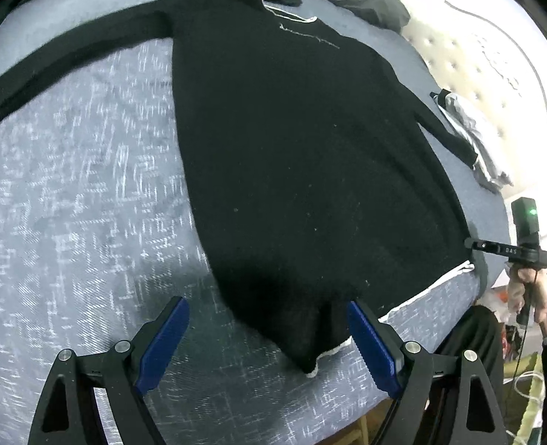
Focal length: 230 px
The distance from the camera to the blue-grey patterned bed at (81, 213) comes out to 11 centimeters.
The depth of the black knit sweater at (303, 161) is 19 centimeters.
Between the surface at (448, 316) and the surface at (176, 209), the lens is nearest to the surface at (176, 209).
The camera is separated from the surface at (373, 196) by 22 centimeters.
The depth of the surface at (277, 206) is 17 centimeters.
